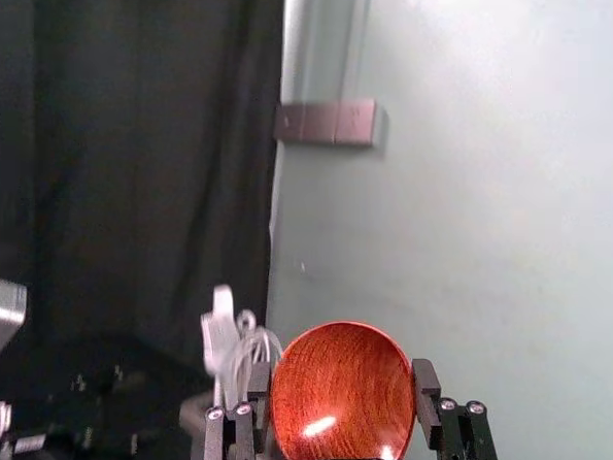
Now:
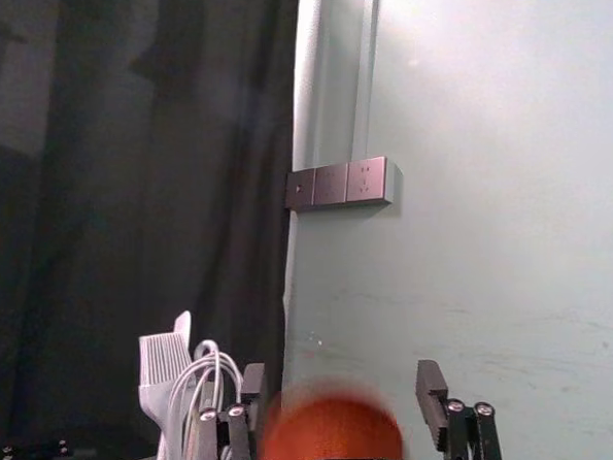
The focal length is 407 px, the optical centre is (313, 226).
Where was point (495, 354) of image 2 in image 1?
[453, 288]
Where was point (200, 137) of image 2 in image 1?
[190, 65]
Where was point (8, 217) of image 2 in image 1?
[6, 151]
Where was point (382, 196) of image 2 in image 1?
[370, 141]
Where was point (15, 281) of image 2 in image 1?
[21, 212]
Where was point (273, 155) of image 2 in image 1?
[263, 84]
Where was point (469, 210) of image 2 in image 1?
[447, 163]
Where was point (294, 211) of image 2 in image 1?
[281, 142]
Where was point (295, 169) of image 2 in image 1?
[283, 101]
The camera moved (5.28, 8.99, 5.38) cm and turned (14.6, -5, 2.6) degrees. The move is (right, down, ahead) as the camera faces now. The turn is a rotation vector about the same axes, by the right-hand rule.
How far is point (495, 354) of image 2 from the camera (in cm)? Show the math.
In image 1: (453, 288)
Lens distortion: small
With the camera's turn undone = (453, 288) rotated by (-14.6, 5, -2.6) degrees = (512, 397)
Parallax in y = 397 - 354 = 43 px
Pixels from centre = 397 - 226 = 171 px
Depth = (focal length * move down - pixels from centre * move ahead) / parallax = (407 * 8.99 - 171 * 5.38) / 43 = (3658.93 - 919.98) / 43 = 2738.95 / 43 = 63.7 cm
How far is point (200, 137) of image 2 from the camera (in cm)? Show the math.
In image 1: (190, 65)
Lens distortion: small
With the camera's turn undone = (190, 65) rotated by (-14.6, 5, -2.6) degrees = (230, 183)
Parallax in y = 183 - 137 = 46 px
Pixels from centre = 183 - 226 = -43 px
Depth = (focal length * move down - pixels from centre * move ahead) / parallax = (407 * 8.99 - (-43) * 5.38) / 46 = (3658.93 - (-231.34)) / 46 = 3890.27 / 46 = 84.6 cm
